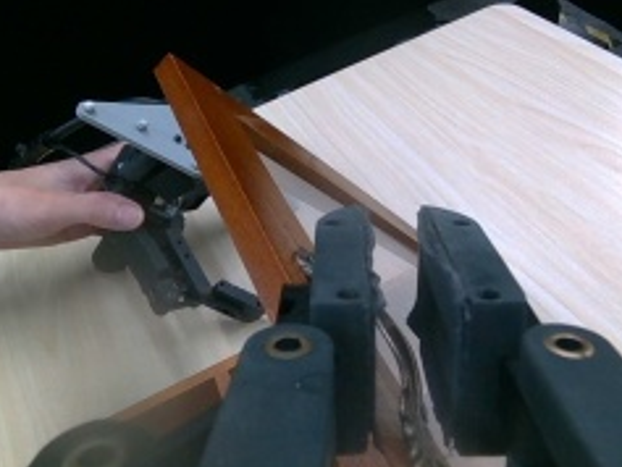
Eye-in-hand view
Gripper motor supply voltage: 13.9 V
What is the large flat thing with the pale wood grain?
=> A tabletop
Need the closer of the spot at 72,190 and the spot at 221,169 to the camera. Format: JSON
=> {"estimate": "spot at 221,169"}
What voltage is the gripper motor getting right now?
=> 13.9 V
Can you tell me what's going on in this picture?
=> Dark gripper jaws are in front of a reddish-brown wooden frame-like object on a pale wood table, while a hand at the left holds a black device with a grey plate.
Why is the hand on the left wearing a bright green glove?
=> The hand isn't wearing a glove; it is bare.
